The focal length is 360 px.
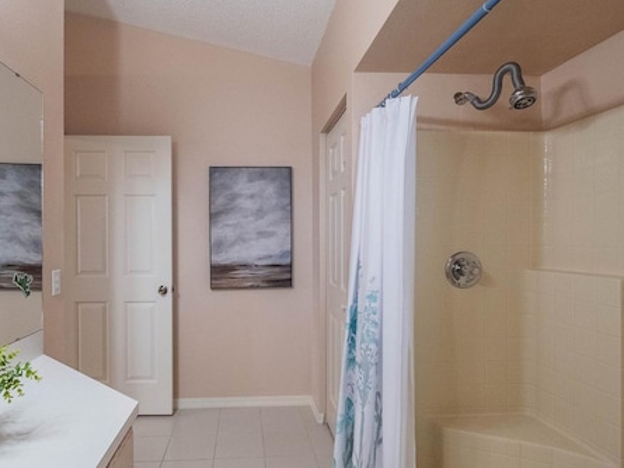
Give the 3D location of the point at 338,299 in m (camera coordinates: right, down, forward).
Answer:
(0.14, 0.40, 2.20)

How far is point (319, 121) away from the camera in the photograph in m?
2.55

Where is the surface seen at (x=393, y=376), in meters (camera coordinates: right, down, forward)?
(0.29, 0.53, 1.36)

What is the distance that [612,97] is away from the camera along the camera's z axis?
170 cm

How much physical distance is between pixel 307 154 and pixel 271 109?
431mm

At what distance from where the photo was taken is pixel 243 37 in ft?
8.27

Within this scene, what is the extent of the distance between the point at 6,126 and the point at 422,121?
1.78m

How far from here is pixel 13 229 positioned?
1170 millimetres

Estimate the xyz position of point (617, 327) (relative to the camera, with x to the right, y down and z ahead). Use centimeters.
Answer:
(117, 37, 159)

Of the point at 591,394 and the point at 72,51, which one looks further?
the point at 72,51

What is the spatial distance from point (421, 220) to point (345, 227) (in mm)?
396

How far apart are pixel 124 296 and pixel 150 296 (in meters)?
0.19

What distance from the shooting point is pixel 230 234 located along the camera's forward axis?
8.53 ft

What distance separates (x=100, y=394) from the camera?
1.01m

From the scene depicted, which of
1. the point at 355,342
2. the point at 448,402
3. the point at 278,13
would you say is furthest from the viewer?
the point at 278,13

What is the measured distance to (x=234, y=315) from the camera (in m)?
2.64

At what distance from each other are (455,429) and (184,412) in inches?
70.6

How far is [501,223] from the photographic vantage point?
1.98m

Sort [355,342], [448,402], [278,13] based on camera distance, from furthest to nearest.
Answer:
[278,13] > [448,402] > [355,342]

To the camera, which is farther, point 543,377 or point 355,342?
point 543,377

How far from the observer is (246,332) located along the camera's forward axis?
265 cm

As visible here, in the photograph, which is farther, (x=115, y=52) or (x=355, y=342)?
(x=115, y=52)

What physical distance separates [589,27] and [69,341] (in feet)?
10.6
